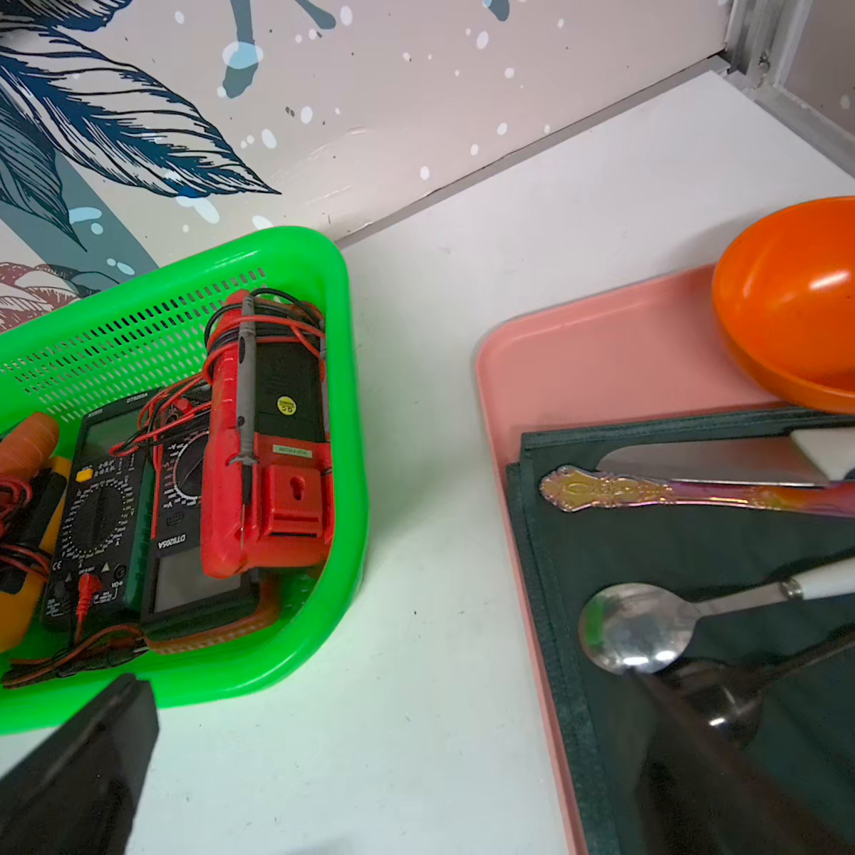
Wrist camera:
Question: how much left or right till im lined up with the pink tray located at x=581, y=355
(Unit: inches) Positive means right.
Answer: 5.1

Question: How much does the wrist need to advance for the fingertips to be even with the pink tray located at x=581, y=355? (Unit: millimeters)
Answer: 242

